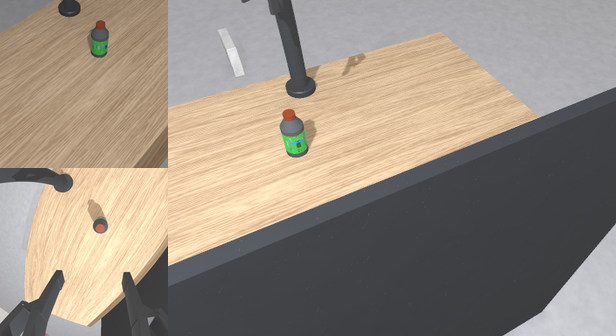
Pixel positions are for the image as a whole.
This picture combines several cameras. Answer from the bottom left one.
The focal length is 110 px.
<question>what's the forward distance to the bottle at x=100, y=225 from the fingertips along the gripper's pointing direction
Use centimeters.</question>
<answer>26.4cm.</answer>
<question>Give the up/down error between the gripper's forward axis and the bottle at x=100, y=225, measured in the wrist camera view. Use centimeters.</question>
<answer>Up by 0.6cm.</answer>
